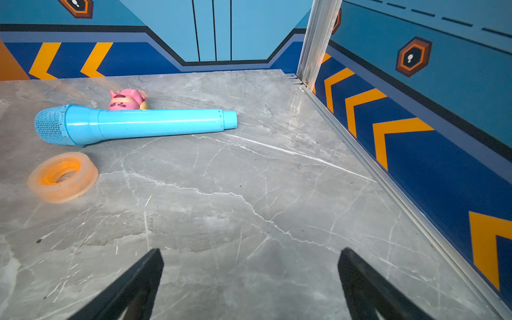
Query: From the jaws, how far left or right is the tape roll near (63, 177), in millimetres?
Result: Left 203 millimetres.
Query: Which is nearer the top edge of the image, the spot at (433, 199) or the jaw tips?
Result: The spot at (433, 199).
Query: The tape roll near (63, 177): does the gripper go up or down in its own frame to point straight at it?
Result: Down.
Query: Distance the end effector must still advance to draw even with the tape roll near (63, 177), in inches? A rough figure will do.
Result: 4 inches.
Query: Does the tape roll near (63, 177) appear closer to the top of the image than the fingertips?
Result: Yes.
